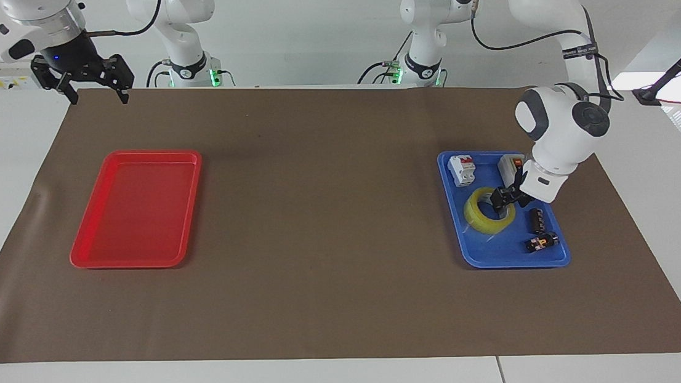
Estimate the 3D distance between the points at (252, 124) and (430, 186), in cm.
54.8
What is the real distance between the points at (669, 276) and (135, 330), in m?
1.243
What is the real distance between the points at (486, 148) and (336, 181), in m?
0.459
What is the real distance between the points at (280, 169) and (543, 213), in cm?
69.3
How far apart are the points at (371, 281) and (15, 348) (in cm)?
76.7
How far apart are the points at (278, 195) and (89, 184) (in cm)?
50.5
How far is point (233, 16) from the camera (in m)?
1.715
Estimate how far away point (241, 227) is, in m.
0.953
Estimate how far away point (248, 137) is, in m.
1.123
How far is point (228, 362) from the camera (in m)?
0.775
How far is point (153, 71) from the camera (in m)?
1.433
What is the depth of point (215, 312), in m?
0.831
